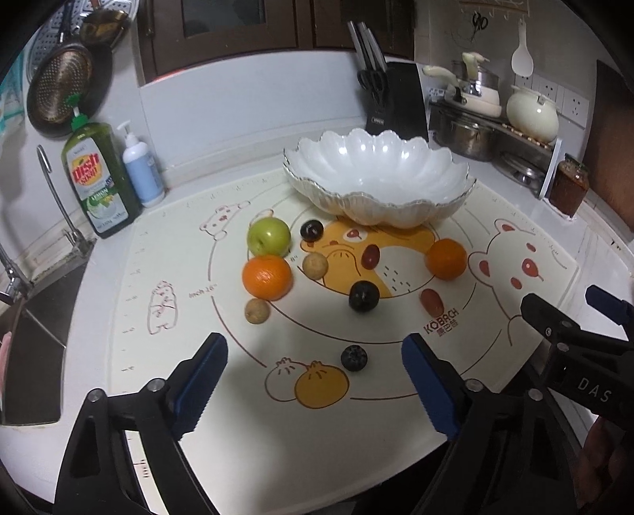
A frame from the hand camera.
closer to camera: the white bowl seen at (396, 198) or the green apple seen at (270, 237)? Looks like the green apple.
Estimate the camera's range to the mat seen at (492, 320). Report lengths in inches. 7.9in.
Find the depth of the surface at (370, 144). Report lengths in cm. Around 41.5cm.
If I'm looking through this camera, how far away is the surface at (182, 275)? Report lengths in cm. Approximately 26.7cm.
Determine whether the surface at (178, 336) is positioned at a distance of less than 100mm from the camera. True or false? false
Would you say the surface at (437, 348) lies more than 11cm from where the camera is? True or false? true
